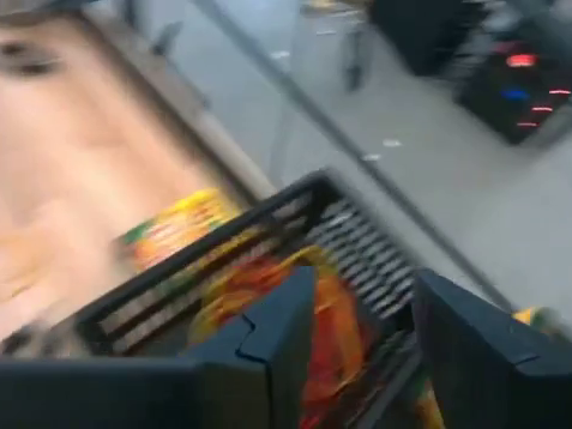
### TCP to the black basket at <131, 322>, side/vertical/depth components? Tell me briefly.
About 10.3 cm left, 5.1 cm down and 5.0 cm forward.

